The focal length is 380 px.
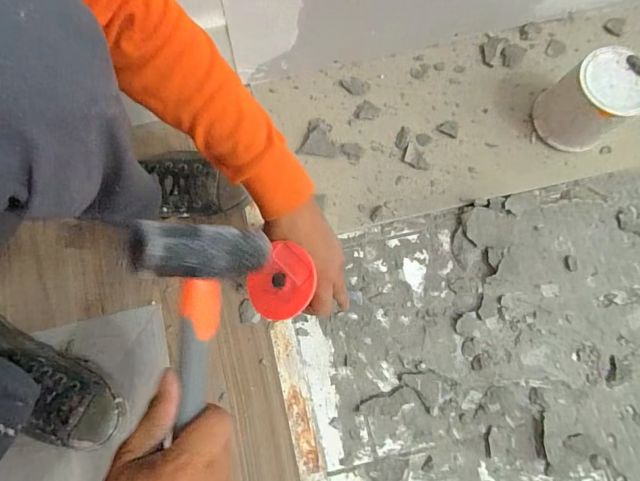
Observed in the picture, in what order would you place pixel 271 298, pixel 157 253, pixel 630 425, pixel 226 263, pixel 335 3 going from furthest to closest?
pixel 630 425
pixel 335 3
pixel 271 298
pixel 226 263
pixel 157 253

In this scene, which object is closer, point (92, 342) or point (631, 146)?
point (92, 342)

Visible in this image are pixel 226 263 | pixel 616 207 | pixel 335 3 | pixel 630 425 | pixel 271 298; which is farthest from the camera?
pixel 616 207

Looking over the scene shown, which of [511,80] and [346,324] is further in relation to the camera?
[511,80]

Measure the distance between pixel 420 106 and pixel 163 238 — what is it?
537 mm

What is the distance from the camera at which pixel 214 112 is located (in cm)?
32.8

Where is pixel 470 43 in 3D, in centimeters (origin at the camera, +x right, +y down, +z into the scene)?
(25.6, -33.6, 67.2)

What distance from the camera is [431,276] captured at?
1.990 ft

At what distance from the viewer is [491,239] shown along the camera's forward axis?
2.005 feet

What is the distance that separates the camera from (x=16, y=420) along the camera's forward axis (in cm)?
41.4

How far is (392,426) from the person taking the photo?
0.557 m

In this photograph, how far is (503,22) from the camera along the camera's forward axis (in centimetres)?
66.6

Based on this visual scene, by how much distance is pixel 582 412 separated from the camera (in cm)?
57.6

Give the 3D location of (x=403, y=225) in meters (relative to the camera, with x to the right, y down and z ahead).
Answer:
(0.130, -0.024, 0.618)

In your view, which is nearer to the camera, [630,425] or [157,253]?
[157,253]

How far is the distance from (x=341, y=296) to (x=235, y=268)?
0.225 meters

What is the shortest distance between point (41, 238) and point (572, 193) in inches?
33.25

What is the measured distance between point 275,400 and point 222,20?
515 millimetres

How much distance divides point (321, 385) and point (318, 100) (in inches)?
17.63

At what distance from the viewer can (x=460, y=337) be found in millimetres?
583

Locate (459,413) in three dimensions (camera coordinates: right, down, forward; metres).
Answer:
(0.194, 0.244, 0.567)

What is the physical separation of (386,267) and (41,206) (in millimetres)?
465

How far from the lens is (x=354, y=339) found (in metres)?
0.577
